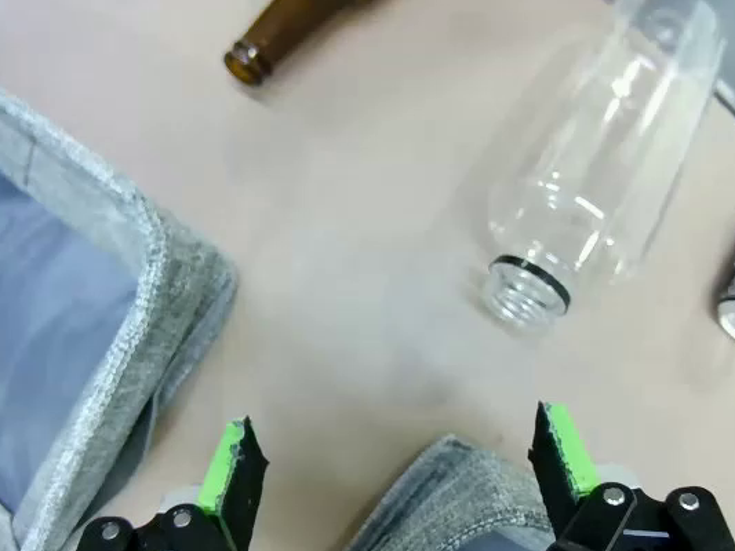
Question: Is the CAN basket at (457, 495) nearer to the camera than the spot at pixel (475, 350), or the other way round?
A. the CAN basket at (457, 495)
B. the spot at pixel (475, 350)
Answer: A.

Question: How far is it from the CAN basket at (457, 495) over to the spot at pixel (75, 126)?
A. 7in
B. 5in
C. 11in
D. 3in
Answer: C.

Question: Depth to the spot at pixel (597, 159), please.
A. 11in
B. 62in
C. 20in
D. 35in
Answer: A.

